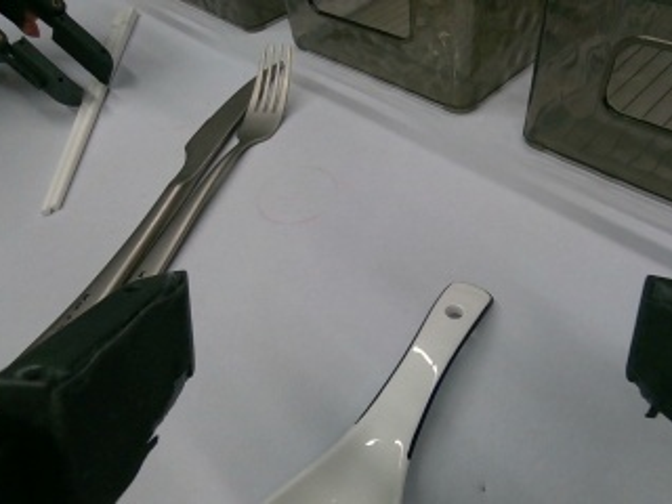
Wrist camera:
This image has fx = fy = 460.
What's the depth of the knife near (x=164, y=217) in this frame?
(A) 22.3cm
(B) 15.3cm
(A) 22.3cm
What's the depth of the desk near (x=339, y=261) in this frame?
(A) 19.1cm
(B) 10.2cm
(A) 19.1cm
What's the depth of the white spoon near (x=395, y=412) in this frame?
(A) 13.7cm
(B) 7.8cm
(A) 13.7cm
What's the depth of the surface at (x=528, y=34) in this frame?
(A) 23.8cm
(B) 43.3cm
(A) 23.8cm
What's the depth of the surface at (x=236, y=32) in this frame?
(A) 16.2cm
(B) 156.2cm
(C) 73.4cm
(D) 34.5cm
(D) 34.5cm
